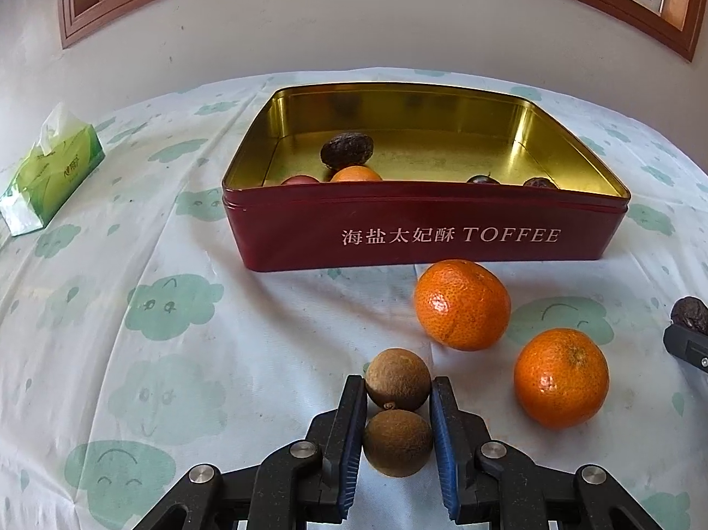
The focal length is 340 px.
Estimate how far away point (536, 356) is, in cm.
12.1
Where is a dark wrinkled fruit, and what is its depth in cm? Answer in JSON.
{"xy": [350, 147], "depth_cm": 21.3}
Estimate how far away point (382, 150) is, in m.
0.26
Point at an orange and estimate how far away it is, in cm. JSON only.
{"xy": [462, 304], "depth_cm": 12.8}
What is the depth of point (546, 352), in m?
0.12
